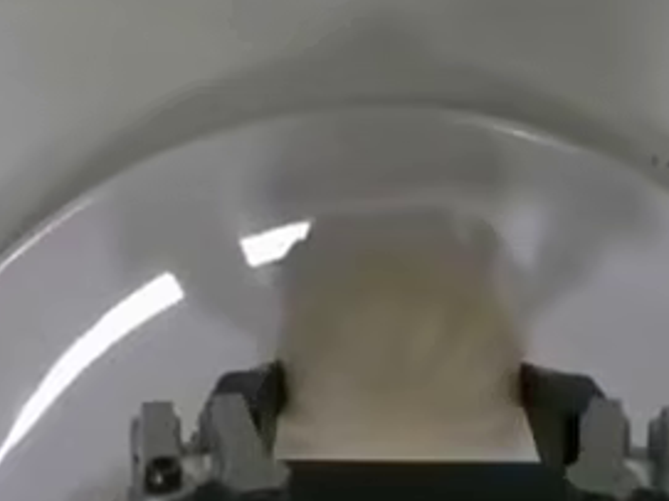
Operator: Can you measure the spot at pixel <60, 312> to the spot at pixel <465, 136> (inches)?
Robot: It's about 5.0 in.
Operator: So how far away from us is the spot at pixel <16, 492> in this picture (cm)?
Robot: Somewhere near 24.0 cm.
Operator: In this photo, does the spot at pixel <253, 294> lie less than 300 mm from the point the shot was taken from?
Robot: yes
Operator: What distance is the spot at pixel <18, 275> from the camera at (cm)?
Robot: Its depth is about 23.1 cm.
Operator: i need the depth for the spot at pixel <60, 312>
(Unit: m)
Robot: Estimated at 0.235 m.
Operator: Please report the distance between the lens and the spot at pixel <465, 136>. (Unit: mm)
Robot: Its depth is about 234 mm.
